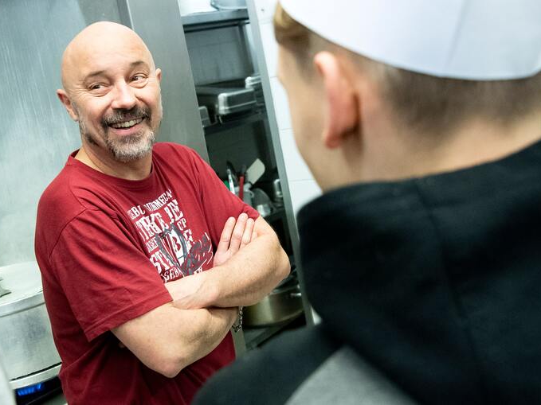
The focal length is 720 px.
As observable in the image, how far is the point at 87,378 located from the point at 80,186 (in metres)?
0.43

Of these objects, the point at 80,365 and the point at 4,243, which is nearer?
the point at 80,365

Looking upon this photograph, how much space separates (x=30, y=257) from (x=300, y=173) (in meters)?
1.02

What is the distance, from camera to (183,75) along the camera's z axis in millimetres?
2298

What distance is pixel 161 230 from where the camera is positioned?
167 centimetres

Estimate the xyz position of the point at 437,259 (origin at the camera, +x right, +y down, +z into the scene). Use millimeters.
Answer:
(115, 40, 515)

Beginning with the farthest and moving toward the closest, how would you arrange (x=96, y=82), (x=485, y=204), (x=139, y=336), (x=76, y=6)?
(x=76, y=6)
(x=96, y=82)
(x=139, y=336)
(x=485, y=204)

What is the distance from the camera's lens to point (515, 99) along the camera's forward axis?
0.60 metres

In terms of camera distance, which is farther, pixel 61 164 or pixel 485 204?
pixel 61 164

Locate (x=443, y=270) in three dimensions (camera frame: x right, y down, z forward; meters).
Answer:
(0.12, 0.05, 0.52)

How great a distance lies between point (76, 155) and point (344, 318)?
1.35 m

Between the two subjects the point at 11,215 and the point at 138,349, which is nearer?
the point at 138,349

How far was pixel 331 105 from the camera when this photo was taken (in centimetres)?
60

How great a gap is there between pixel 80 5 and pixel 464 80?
1.72 m

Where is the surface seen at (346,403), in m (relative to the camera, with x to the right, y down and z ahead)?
(0.06, 0.16, 0.57)

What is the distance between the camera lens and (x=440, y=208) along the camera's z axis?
1.70 ft

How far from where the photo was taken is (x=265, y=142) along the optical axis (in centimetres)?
322

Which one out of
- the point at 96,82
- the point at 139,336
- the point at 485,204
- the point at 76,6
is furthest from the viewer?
the point at 76,6

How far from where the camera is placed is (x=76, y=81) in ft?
5.85

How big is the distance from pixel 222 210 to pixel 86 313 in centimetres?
51

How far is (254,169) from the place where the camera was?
2.98 m

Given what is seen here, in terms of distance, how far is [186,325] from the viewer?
1508mm

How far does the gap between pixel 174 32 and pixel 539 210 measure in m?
1.89
